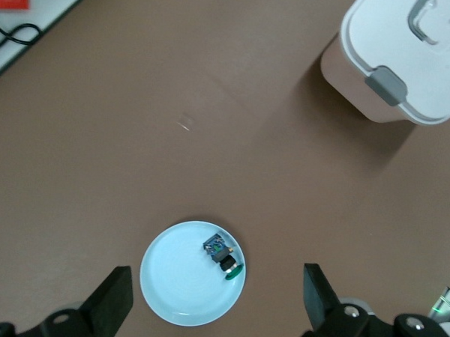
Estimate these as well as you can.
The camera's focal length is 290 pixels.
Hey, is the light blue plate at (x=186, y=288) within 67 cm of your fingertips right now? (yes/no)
yes

